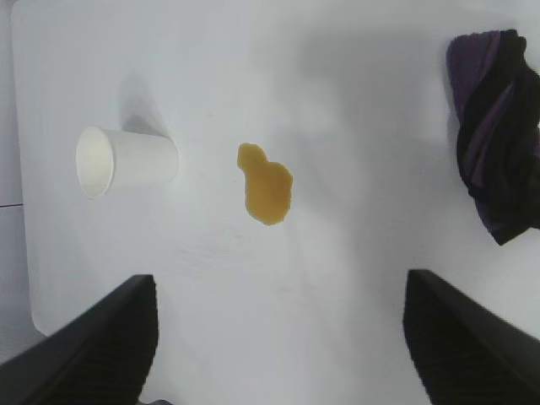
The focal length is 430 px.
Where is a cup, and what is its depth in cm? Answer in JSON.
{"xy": [113, 158], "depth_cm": 37.6}
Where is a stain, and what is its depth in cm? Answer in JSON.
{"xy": [268, 180], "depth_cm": 37.3}
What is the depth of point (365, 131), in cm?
31.2
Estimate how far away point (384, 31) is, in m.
0.30
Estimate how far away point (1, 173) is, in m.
0.75
